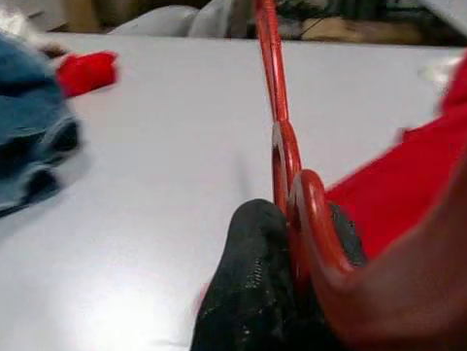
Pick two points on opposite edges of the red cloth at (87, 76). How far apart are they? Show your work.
True size ≈ 5.1 cm
Edges: (86, 55), (89, 91)
Apparent size = √((89 - 86)² + (91 - 55)²) = 36 px
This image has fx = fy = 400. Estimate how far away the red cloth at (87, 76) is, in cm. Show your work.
Depth = focal length · true size / apparent size = 400 · 5.1 / 36 = 56.7 cm
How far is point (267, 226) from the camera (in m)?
0.08
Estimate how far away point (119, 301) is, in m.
0.26
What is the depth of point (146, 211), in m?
0.33
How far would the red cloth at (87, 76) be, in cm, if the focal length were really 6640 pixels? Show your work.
Depth = focal length · true size / apparent size = 6640 · 5.1 / 36 = 940.7 cm
